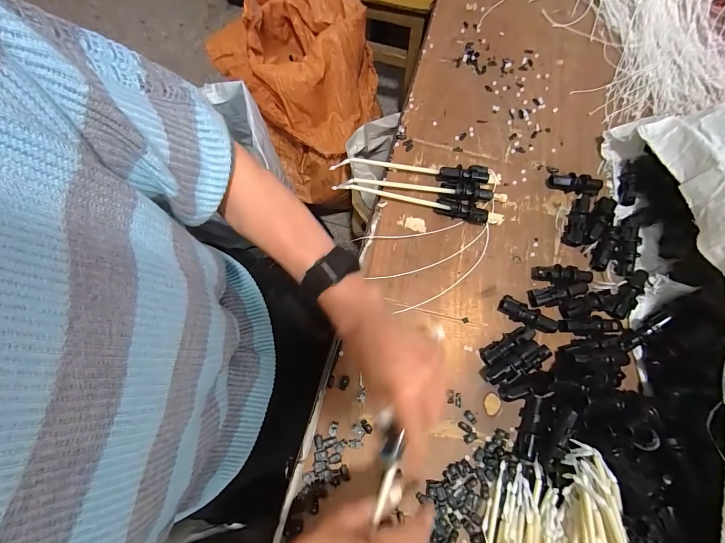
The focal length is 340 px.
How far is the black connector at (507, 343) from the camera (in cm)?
39.7
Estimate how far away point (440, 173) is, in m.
0.441
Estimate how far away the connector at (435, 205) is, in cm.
44.1
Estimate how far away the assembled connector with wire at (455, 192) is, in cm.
44.3
